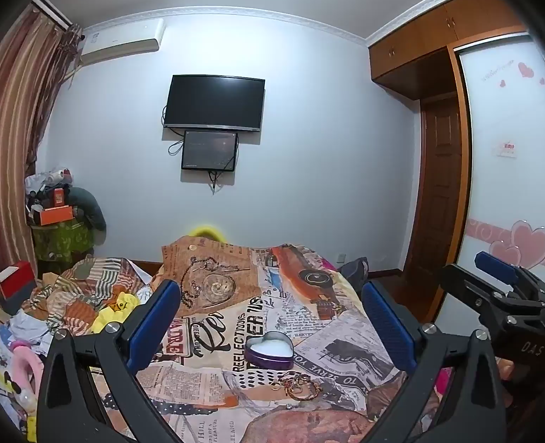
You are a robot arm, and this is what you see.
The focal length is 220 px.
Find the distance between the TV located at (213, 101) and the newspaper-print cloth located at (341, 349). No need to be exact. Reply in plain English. The distance separating the TV located at (213, 101) and the newspaper-print cloth located at (341, 349) is roughly 1.6 m.
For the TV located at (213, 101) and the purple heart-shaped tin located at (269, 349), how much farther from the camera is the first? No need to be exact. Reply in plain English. The offset in depth of the TV located at (213, 101) relative to the purple heart-shaped tin located at (269, 349) is 1.0 m.
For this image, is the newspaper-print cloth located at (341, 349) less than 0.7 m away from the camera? Yes.
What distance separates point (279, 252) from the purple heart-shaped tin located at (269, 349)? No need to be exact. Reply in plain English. Between point (279, 252) and the purple heart-shaped tin located at (269, 349), the distance is 0.7 m.
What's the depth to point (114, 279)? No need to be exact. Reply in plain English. Along the camera's viewing axis, point (114, 279) is 0.9 m out.
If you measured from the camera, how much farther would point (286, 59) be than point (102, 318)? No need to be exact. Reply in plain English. The difference in camera distance, point (286, 59) minus point (102, 318), is 1.0 m.
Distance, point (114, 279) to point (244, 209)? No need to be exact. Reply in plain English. Straight-line distance, point (114, 279) to point (244, 209): 1.1 m.
